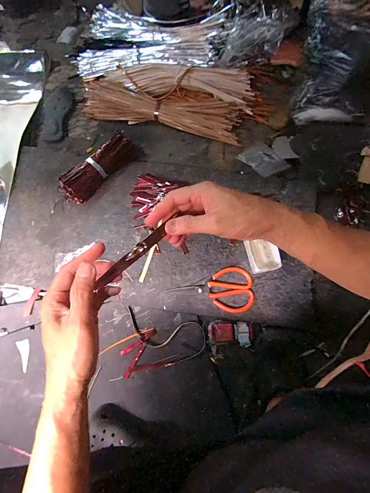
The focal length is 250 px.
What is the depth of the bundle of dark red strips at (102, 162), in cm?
74.9
